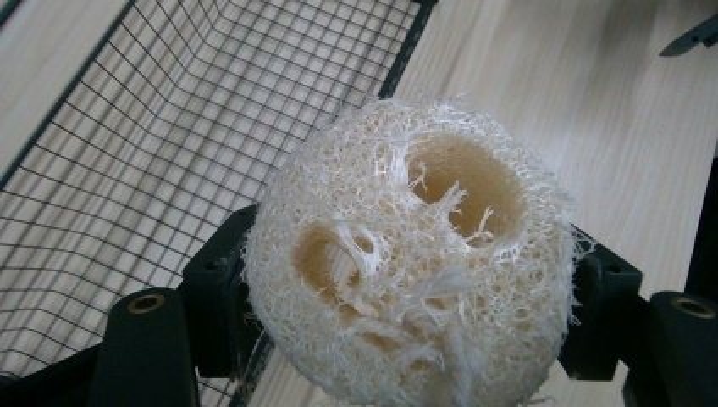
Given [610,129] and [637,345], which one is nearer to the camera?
[637,345]

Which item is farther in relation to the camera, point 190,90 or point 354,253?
point 190,90

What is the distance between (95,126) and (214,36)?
108 mm

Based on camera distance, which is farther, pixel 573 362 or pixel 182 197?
pixel 182 197

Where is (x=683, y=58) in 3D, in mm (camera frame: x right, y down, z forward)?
(263, -116, 294)

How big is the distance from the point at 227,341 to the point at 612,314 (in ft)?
0.24

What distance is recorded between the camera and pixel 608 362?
0.07 m

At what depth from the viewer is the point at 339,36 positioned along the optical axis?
0.936ft

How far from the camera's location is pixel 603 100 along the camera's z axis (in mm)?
283

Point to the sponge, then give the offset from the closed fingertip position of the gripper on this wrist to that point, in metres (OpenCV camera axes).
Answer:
[405,255], offset (-0.004, 0.001, -0.058)

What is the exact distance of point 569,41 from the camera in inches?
11.56

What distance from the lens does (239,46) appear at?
0.28 meters

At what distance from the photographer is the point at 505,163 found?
0.06 m

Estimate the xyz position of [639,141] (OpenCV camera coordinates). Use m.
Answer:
(0.214, -0.047, 0.276)

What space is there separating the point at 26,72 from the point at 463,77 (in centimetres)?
32.6

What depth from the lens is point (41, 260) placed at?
23.9 cm

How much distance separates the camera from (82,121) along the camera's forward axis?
26.1 centimetres

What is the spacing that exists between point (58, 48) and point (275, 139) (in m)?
0.18
